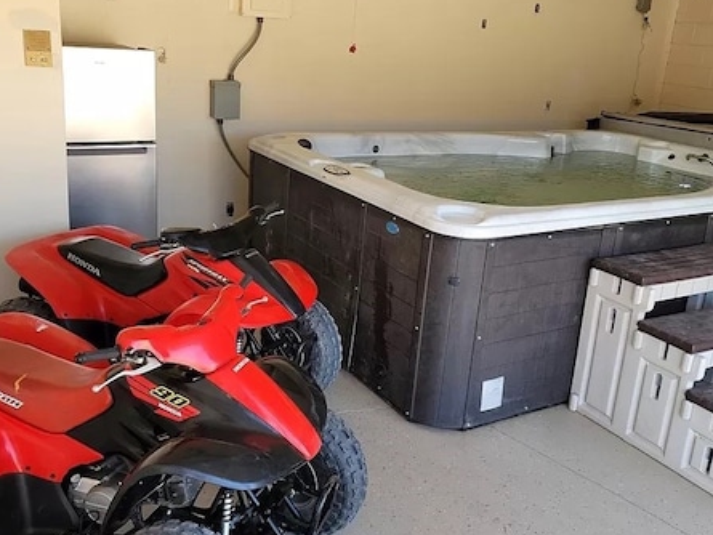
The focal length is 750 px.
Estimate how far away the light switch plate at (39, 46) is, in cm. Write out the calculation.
Endpoints: (37, 29), (37, 67)
True size ≈ 14.6 cm
Apparent size = 67 - 29 = 38 px
Depth = focal length · true size / apparent size = 750 · 14.6 / 38 = 288.2 cm
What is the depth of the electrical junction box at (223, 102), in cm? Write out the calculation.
Endpoints: (225, 79), (225, 121)
True size ≈ 23.6 cm
Apparent size = 121 - 79 = 42 px
Depth = focal length · true size / apparent size = 750 · 23.6 / 42 = 421.4 cm
